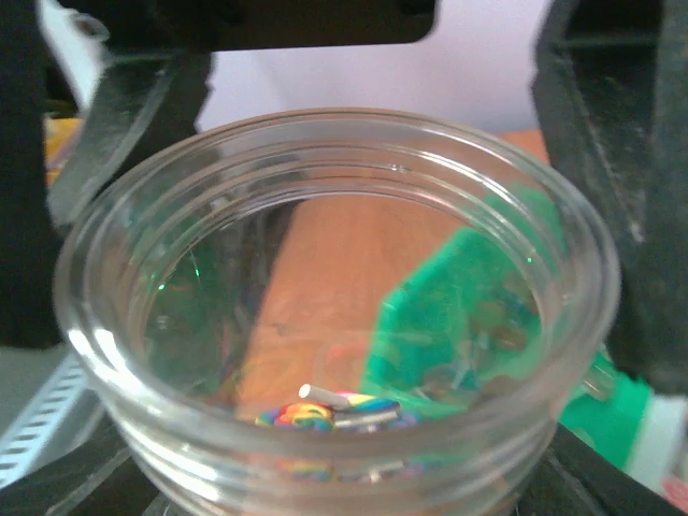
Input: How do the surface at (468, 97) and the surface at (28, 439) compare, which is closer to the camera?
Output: The surface at (28, 439).
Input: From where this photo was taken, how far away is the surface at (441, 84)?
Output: 23.8 in.
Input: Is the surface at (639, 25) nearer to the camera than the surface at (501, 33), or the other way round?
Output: The surface at (639, 25).
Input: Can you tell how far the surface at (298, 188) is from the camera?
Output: 3.5 in.
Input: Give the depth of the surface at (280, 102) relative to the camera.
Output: 25.3 in.
